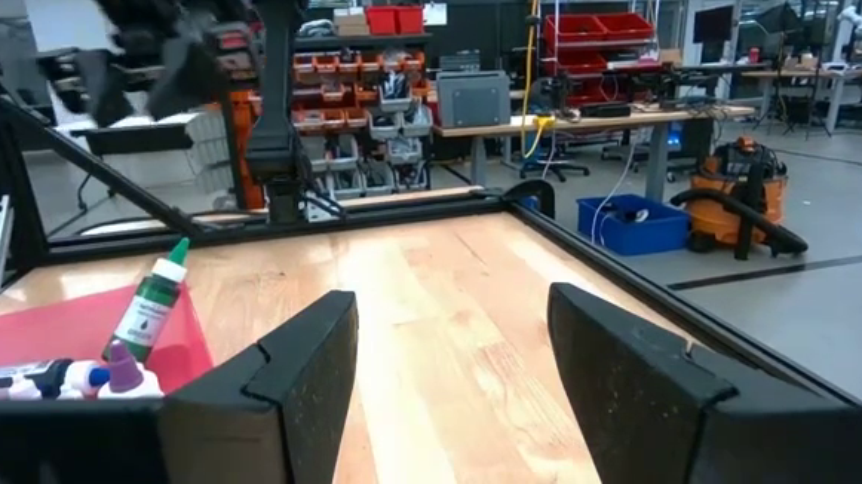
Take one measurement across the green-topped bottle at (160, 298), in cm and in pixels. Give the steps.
Physical size ≈ 3.5 cm
Endpoints: (137, 286), (174, 305)
Size in the image = √((174 − 137)² + (305 − 286)²) = 42 px
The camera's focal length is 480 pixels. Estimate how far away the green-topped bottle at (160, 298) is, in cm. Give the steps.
Depth = focal length × physical size / size in the image = 480 × 3.5 / 42 = 40.0 cm
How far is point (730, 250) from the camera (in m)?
2.345
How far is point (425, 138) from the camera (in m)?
2.320
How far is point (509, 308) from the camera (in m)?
0.501
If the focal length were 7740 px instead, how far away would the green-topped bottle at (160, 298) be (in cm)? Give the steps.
Depth = focal length × physical size / size in the image = 7740 × 3.5 / 42 = 645.0 cm
